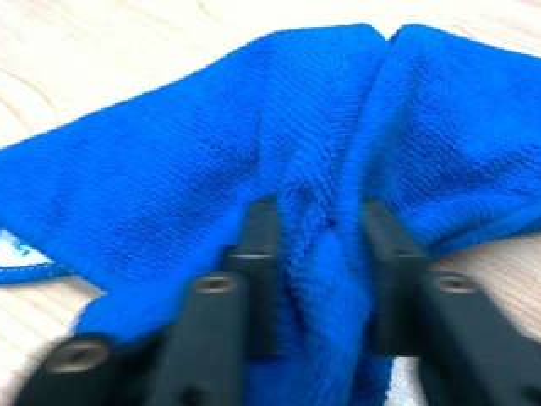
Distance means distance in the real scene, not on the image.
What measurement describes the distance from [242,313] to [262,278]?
13mm

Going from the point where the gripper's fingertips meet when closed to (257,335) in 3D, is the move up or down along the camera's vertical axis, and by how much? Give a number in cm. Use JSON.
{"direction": "down", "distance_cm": 2.1}

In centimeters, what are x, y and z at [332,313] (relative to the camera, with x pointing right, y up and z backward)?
(1.3, -2.4, -7.8)

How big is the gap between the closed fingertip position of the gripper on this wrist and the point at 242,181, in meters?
0.025

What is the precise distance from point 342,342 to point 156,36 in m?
0.182

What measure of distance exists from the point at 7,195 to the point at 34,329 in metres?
0.041

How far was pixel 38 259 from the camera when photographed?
105 millimetres

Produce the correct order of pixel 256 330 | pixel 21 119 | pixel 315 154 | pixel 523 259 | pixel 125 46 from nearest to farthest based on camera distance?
1. pixel 256 330
2. pixel 315 154
3. pixel 523 259
4. pixel 21 119
5. pixel 125 46

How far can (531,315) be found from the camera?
4.31 inches

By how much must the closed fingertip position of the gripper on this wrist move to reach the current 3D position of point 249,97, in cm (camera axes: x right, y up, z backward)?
(-2.0, 4.3, -1.4)

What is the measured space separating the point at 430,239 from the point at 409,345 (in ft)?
0.113

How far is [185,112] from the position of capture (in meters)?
0.126

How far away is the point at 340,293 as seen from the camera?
8.0 cm

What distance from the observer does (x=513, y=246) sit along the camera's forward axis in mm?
115

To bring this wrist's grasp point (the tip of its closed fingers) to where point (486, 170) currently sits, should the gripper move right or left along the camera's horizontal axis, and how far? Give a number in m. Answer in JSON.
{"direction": "right", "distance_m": 0.051}

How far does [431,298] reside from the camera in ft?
0.206

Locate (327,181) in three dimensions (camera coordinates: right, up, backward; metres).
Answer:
(0.015, 0.006, -0.096)

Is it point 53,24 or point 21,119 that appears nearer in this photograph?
point 21,119

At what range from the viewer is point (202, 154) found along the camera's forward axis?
0.114 meters

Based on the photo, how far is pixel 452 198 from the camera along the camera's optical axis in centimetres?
10.7

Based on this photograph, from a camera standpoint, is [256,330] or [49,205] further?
[49,205]

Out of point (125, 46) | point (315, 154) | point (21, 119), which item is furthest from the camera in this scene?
point (125, 46)

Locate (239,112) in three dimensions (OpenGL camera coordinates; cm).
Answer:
(-1.0, 3.0, -12.3)

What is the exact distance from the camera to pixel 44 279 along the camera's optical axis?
105 mm

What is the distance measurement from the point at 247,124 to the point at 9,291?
94mm

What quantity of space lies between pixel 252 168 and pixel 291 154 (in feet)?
0.058

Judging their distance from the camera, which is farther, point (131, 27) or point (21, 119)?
point (131, 27)
